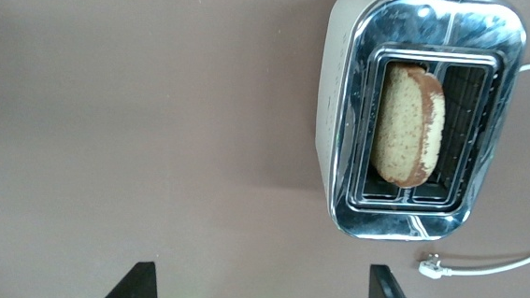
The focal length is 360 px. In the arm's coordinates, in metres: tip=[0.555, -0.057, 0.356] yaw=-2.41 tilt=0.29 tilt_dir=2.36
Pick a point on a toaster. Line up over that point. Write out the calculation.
Toaster: pixel (465, 35)
Where the gripper would land: (274, 82)
Gap right in the picture: about 0.161 m
Gap up in the picture: about 0.082 m
Picture right, in the arm's axes = (cos(yaw), sin(yaw)) = (cos(-2.41), sin(-2.41)) = (-0.744, -0.668)
Picture up, in the arm's axes = (-sin(yaw), cos(yaw)) = (0.668, -0.744)
Move = gap right * picture right + gap up * picture up = 0.161 * (-0.744, -0.668) + 0.082 * (0.668, -0.744) = (-0.065, -0.169) m
New position = tip + move = (0.555, -0.057) + (-0.065, -0.169) = (0.490, -0.226) m
Length of the move = sqrt((-0.065)^2 + (-0.169)^2) = 0.181 m
Already lined up (within 0.02 m)? 0.181 >= 0.02, so no
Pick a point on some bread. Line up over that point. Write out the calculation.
Bread: pixel (407, 139)
Where the gripper would land: (274, 82)
Gap right in the picture: about 0.114 m
Gap up in the picture: about -0.002 m
Picture right, in the arm's axes = (cos(yaw), sin(yaw)) = (cos(-2.41), sin(-2.41)) = (-0.744, -0.668)
Picture up, in the arm's axes = (-sin(yaw), cos(yaw)) = (0.668, -0.744)
Move = gap right * picture right + gap up * picture up = 0.114 * (-0.744, -0.668) + (-0.002) * (0.668, -0.744) = (-0.086, -0.075) m
New position = tip + move = (0.555, -0.057) + (-0.086, -0.075) = (0.469, -0.132) m
Length of the move = sqrt((-0.086)^2 + (-0.075)^2) = 0.114 m
Already lined up (within 0.02 m)? 0.114 >= 0.02, so no
